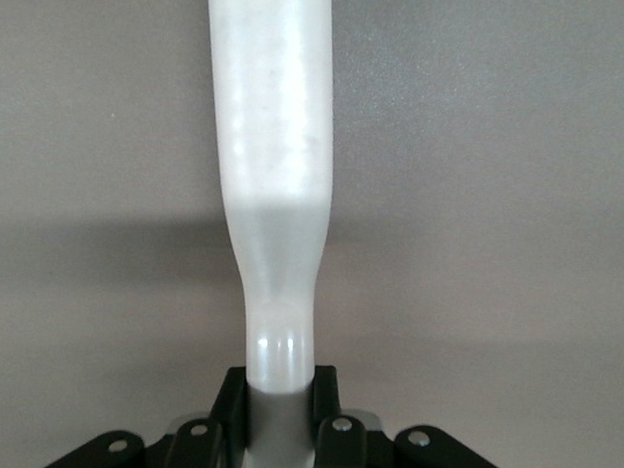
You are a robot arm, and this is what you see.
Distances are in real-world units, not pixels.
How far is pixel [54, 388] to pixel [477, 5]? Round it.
approx 26 cm
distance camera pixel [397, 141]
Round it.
Roughly 19 cm.
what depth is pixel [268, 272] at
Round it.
The camera is 14 cm from pixel [268, 272].
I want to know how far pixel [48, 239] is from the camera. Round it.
Roughly 20 cm from the viewpoint.
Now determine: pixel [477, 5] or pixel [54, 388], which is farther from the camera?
The more distant is pixel [54, 388].
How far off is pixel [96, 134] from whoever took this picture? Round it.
19 cm, roughly.
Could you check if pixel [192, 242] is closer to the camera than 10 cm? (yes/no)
No
